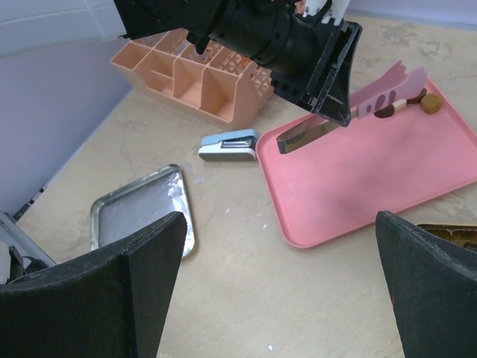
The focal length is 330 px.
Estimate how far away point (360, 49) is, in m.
0.605
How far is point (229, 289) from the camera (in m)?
0.457
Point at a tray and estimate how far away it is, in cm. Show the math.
Pixel: (385, 163)
Edge pixels: (271, 196), (463, 120)
Apparent size = sqrt((463 - 271)^2 + (196 - 120)^2) = 206 px
Physical size ≈ 30.9 cm
Distance from the camera = focal length * physical size / apparent size = 330 * 30.9 / 206 = 49.5 cm
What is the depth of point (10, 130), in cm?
62.8
